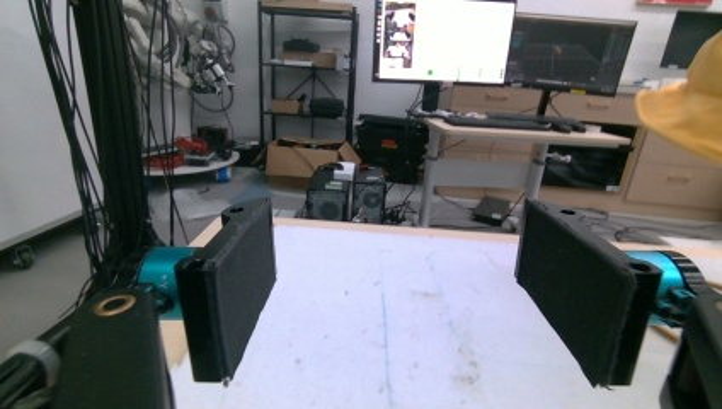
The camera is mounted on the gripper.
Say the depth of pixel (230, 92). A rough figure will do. 10ft
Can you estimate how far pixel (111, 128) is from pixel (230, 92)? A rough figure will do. 7ft
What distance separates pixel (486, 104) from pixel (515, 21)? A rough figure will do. 3ft
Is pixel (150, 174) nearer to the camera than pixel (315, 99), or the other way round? Pixel (150, 174)
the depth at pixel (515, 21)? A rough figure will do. 5ft
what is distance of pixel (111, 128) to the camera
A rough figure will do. 3ft
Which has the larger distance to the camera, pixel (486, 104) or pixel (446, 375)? Pixel (486, 104)
